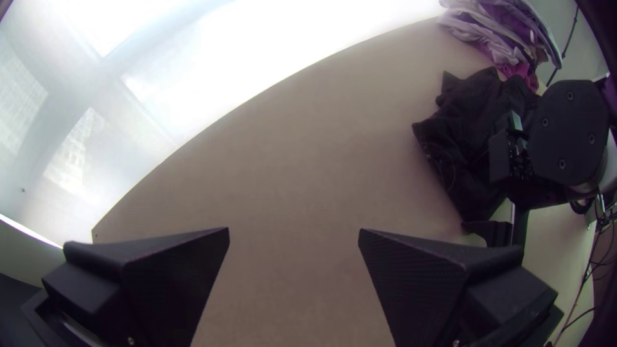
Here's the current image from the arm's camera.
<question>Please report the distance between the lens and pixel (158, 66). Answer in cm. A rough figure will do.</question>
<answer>34</answer>
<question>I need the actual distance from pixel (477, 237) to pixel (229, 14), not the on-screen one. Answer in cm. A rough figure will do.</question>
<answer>56</answer>
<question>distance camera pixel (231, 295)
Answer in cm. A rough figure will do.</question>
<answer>24</answer>
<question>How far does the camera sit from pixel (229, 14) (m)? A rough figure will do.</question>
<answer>0.34</answer>
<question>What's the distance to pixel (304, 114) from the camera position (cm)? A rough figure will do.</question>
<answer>34</answer>
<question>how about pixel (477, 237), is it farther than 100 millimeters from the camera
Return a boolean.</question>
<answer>True</answer>
